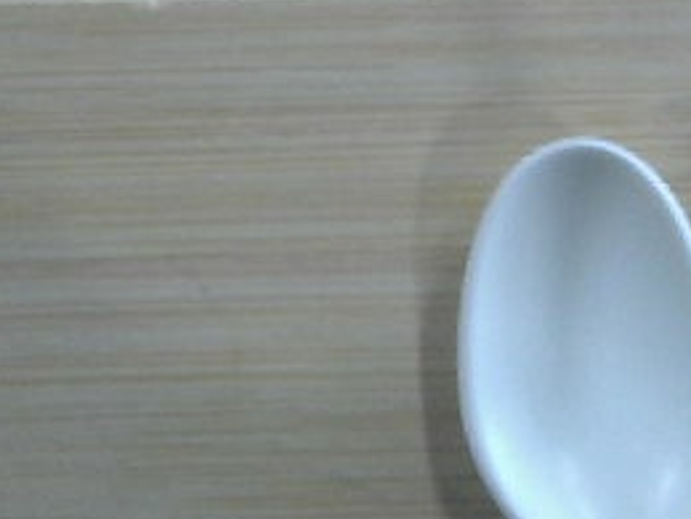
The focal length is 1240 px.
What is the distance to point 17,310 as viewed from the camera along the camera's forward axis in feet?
0.520

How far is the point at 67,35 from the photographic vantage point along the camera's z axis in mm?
156

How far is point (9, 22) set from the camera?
0.156m

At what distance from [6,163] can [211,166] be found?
0.084 feet

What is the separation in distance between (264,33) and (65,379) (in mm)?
50

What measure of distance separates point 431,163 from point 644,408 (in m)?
0.039

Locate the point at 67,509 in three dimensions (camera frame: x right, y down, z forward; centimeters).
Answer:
(-3.4, 3.0, 15.9)

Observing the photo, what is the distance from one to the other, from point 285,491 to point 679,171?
2.46 inches

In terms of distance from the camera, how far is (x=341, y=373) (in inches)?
6.13

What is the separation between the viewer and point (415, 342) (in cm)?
15.5

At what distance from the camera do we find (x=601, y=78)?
0.496 feet

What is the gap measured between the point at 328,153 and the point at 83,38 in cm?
3.4

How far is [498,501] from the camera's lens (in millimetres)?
144

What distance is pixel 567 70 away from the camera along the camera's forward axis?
0.151 meters

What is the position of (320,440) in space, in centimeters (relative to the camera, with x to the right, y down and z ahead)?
(-0.3, 2.2, 15.6)

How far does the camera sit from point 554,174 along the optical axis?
0.144 metres

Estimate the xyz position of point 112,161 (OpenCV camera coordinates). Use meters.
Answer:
(-0.029, -0.012, 0.157)
